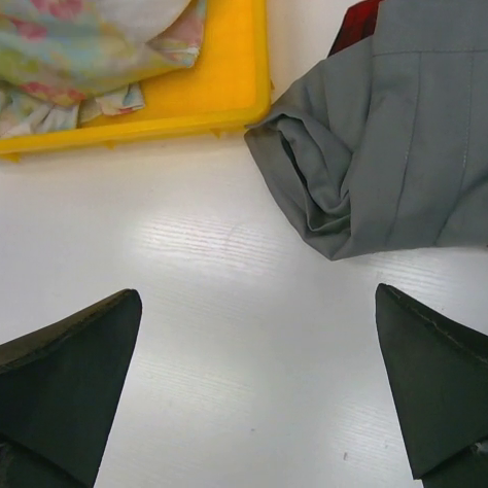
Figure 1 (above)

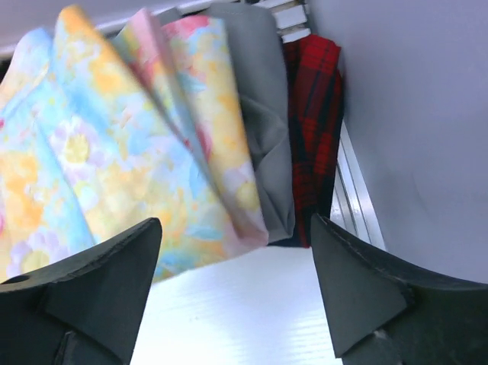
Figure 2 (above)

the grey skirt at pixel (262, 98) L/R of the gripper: right
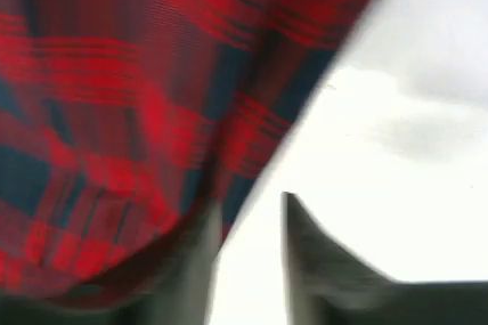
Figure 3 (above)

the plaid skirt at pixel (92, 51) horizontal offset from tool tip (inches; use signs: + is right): -2.8
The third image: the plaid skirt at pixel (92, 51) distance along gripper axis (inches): 3.1
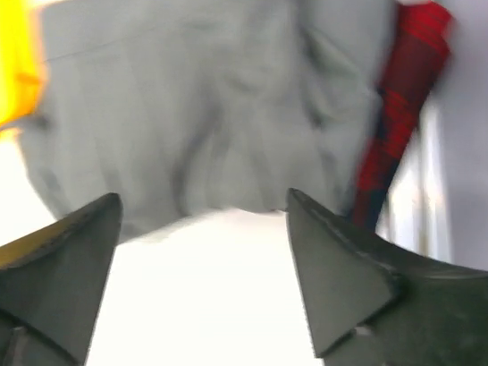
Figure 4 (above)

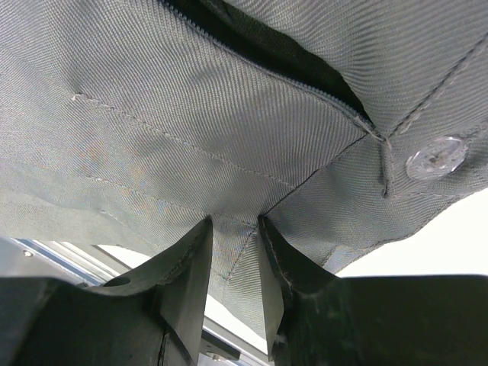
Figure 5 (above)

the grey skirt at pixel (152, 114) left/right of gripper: left
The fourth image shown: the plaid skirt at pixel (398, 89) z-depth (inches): 11.5
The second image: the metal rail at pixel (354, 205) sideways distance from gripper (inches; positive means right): +4.4
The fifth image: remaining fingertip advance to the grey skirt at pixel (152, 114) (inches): 0.3
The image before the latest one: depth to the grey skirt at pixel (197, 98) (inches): 9.8
